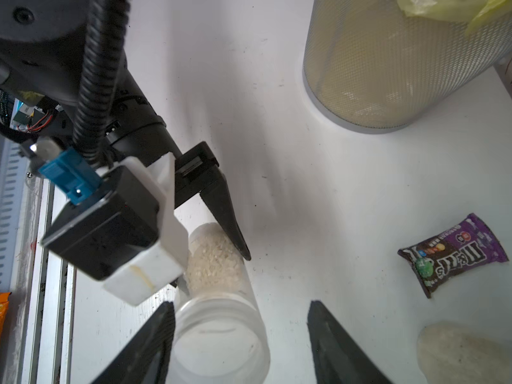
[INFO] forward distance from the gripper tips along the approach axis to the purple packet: 15 cm
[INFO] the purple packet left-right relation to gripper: Right
